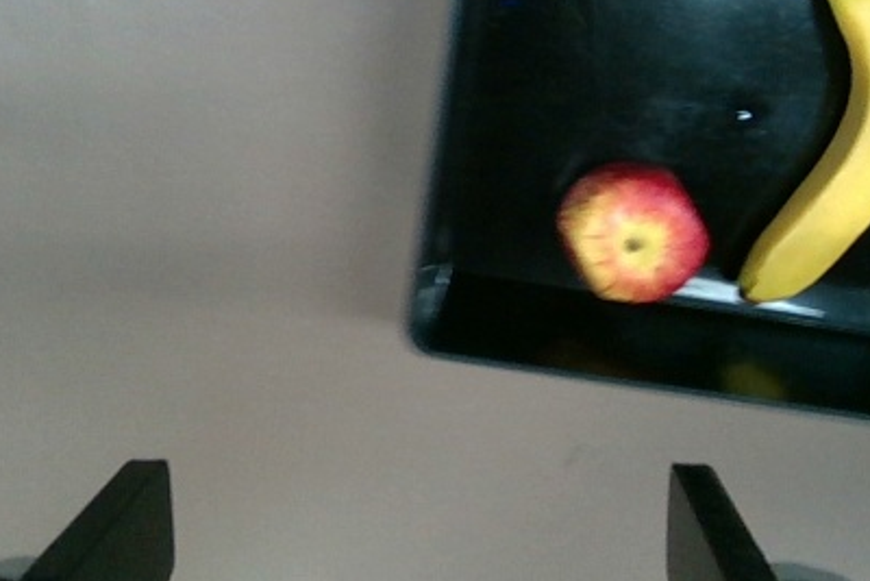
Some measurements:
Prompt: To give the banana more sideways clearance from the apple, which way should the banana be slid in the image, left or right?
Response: right

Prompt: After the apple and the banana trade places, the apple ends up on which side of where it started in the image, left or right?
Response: right

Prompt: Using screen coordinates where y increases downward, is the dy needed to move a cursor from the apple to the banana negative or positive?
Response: negative

